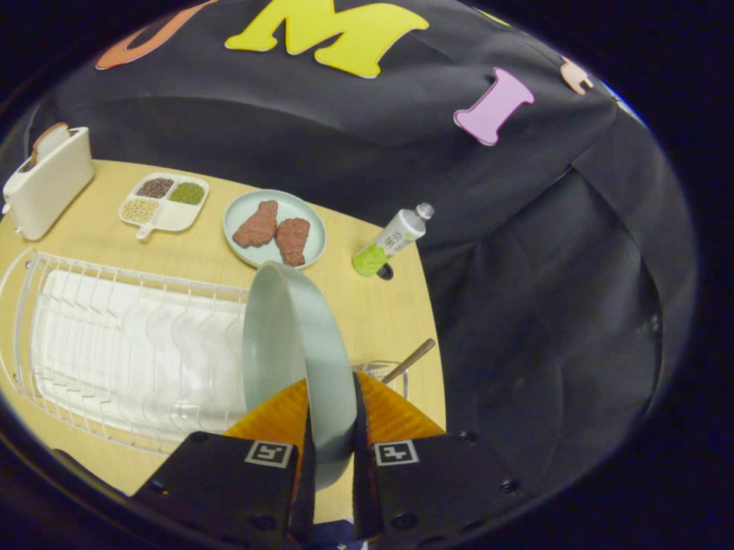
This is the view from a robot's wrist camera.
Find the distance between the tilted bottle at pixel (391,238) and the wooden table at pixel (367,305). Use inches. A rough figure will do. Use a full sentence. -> A string stretched from the tilted bottle at pixel (391,238) to the wooden table at pixel (367,305) would measure 7 inches.
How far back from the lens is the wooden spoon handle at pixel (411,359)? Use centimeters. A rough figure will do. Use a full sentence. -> Looking through the camera, the wooden spoon handle at pixel (411,359) is about 31 centimeters away.
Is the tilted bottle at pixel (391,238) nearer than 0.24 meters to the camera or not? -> No
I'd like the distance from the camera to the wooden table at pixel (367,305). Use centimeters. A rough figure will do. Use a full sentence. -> In camera coordinates, the wooden table at pixel (367,305) has a depth of 51 centimeters.
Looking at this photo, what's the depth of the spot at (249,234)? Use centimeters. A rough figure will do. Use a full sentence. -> The spot at (249,234) appears at a camera distance of 41 centimeters.
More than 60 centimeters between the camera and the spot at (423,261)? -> Yes
